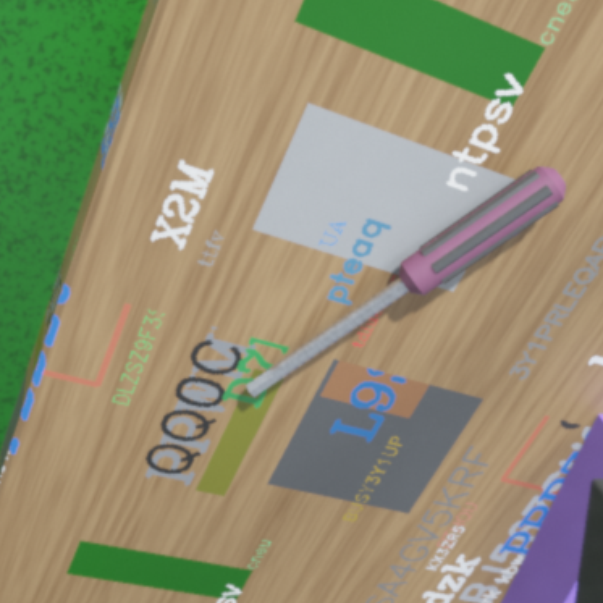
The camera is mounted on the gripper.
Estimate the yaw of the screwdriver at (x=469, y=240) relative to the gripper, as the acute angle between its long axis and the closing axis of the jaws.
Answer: ~37 deg.
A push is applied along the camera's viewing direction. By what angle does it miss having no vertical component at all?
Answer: ~57 deg.
